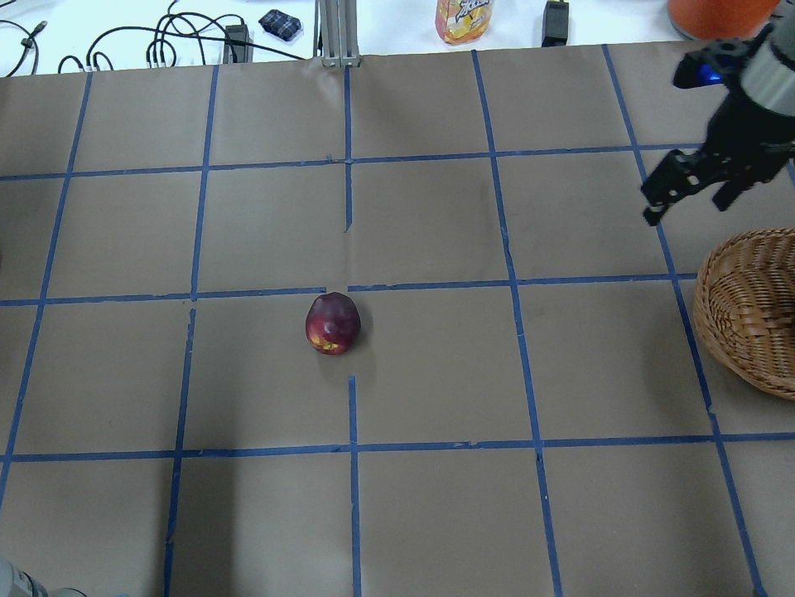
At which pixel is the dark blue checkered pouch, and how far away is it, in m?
(285, 26), 1.210 m
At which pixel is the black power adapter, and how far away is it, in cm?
(243, 53), 116.0 cm
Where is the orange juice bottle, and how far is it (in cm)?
(456, 21), 114.7 cm
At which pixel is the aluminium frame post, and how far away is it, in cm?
(336, 19), 97.4 cm
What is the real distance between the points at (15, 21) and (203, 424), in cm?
107.5
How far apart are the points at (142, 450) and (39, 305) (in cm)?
29.8
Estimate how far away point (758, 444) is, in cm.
76.3
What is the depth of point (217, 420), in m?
0.811
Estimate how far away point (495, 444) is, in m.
0.776
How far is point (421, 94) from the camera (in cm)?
103.6
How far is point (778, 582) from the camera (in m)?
0.696
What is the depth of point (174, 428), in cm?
80.9
